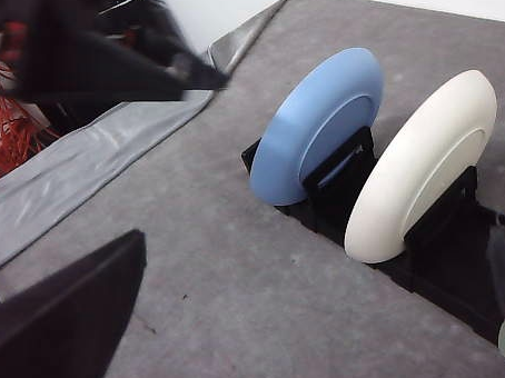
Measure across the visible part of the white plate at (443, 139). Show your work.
Actual size ≈ 18.5 cm
Opposite edges: (347, 253), (490, 84)
Size in the image = √((490 - 347)² + (253 - 84)²) = 221 px
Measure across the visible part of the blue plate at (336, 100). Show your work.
Actual size ≈ 18.4 cm
Opposite edges: (254, 193), (375, 60)
Size in the image = √((375 - 254)² + (193 - 60)²) = 180 px
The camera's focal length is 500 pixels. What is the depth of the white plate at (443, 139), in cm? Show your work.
Depth = focal length × actual size / size in the image = 500 × 18.5 / 221 = 41.9 cm
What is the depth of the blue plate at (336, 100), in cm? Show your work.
Depth = focal length × actual size / size in the image = 500 × 18.4 / 180 = 51.1 cm
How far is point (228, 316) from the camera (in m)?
0.51
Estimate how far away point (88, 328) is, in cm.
9.5
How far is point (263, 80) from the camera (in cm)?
87.4
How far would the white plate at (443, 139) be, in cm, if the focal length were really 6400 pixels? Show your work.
Depth = focal length × actual size / size in the image = 6400 × 18.5 / 221 = 535.7 cm
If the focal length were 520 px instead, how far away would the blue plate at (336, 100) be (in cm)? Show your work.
Depth = focal length × actual size / size in the image = 520 × 18.4 / 180 = 53.2 cm
